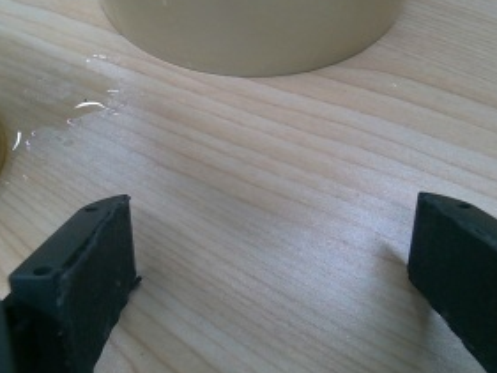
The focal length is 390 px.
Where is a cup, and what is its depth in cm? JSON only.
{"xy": [236, 25], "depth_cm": 12.1}
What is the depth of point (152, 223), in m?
0.11
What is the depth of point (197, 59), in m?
0.14
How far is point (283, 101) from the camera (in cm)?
13.4
